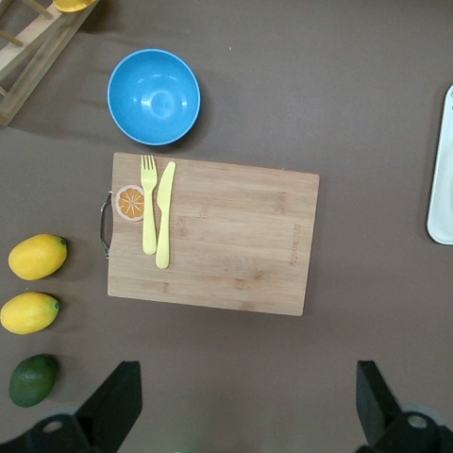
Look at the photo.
Query: Check whether the width of the dark green fruit @ x=34, y=377 is under 5.2 centimeters. Yes or no?
Result: no
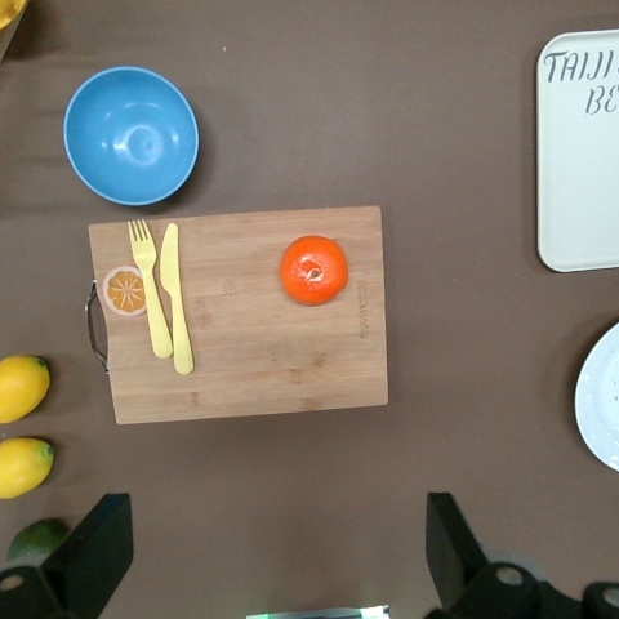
Query: Check whether the width of the orange @ x=312, y=267 is under 2.8 centimeters. Yes or no?
Result: no
